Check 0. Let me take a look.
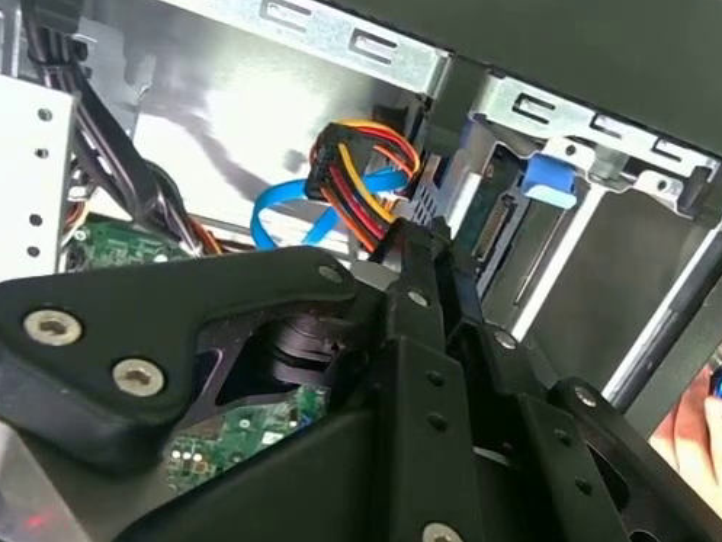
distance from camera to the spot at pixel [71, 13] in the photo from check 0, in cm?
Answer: 13.5
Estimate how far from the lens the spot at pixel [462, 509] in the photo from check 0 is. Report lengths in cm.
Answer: 6.7
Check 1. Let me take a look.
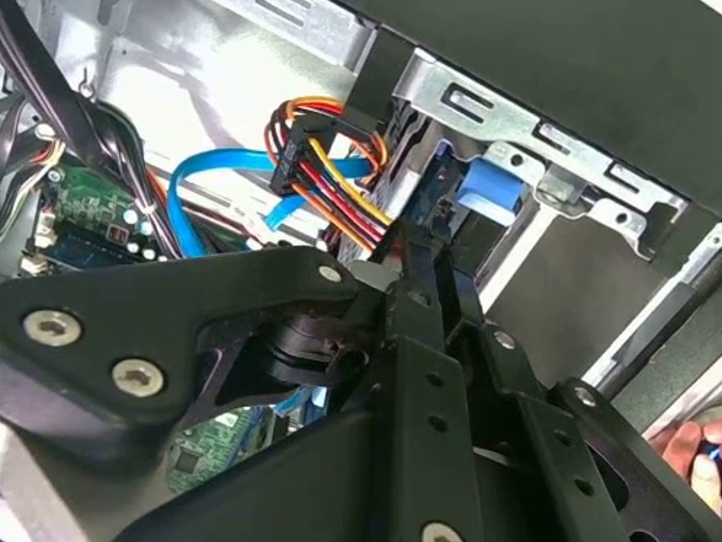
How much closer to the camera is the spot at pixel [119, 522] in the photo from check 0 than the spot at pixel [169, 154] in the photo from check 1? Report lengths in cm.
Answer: 26.1
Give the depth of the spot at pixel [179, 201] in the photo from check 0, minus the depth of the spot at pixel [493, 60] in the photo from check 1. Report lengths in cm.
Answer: 12.8
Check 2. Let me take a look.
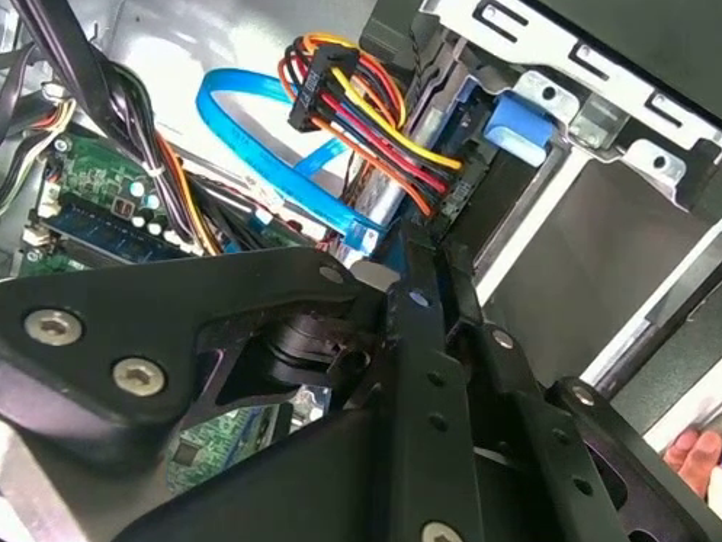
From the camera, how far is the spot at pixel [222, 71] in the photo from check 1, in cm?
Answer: 30.1
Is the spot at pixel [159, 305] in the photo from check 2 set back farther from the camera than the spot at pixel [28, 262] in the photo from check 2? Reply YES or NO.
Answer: NO
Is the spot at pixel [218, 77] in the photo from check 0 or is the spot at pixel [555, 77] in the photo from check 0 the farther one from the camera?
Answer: spot at pixel [218, 77] in the photo from check 0
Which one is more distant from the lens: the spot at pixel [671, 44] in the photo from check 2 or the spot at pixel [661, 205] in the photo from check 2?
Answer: spot at pixel [661, 205] in the photo from check 2
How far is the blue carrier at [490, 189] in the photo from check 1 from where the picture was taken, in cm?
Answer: 15.8
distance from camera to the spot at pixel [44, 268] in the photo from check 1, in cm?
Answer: 32.5
